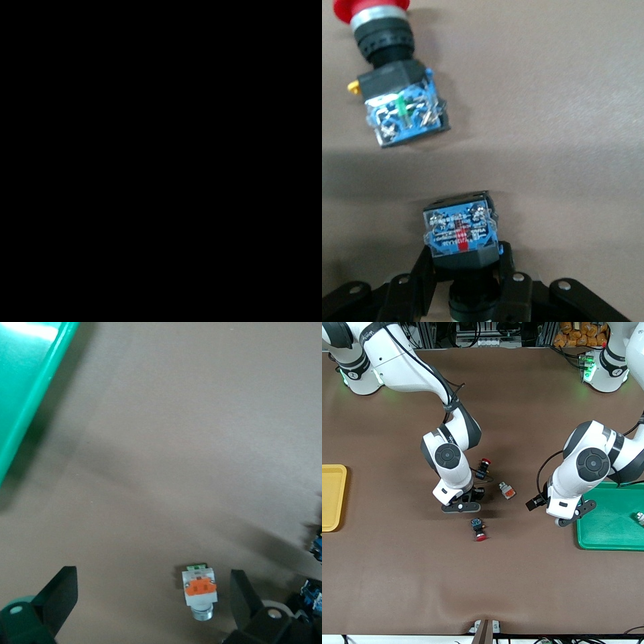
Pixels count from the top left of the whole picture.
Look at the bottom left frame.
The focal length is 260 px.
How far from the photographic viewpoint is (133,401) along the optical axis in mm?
266

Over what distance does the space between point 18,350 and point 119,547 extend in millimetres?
228

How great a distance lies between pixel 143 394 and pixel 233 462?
12.0 centimetres

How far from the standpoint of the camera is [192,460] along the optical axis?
0.928 ft

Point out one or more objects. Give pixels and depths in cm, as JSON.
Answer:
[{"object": "orange block", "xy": [200, 589], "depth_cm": 29.6}, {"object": "green tray", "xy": [1, 408], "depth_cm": 26.6}]

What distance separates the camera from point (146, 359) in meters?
0.26

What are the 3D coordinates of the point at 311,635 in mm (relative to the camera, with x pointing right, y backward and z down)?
(57, -96, 58)

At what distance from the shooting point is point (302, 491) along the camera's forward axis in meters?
0.29

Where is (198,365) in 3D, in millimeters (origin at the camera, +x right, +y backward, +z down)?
(37, -257, -117)

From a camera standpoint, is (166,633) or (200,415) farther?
(166,633)

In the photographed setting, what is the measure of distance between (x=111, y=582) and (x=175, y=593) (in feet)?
0.27

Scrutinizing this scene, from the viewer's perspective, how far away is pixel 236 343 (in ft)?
0.82

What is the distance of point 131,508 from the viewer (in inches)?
11.74

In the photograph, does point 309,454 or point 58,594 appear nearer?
point 58,594

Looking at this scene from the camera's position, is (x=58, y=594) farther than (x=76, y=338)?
No

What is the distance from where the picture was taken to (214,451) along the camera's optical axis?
0.920ft

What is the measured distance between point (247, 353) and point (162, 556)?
0.24m

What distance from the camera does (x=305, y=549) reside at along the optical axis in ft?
1.04
